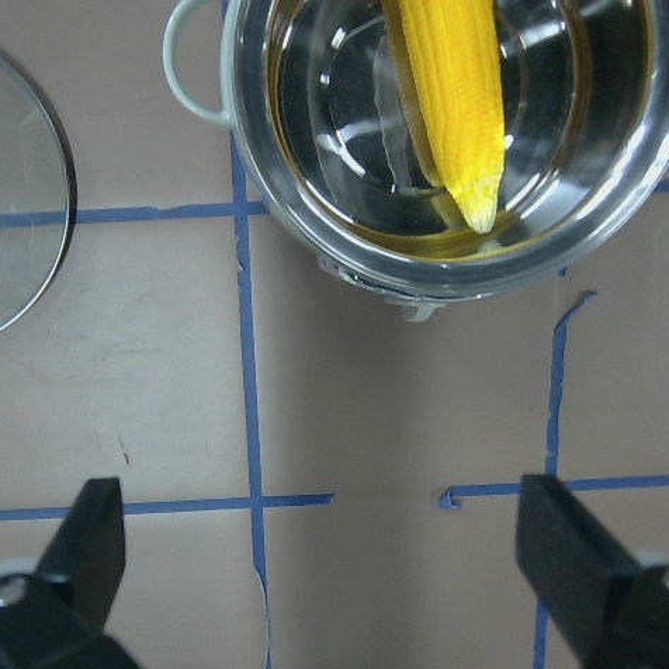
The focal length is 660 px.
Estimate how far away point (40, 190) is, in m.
0.479
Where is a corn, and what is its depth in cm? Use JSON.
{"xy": [446, 38], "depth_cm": 37.3}
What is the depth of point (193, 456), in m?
0.531
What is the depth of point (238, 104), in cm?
34.3
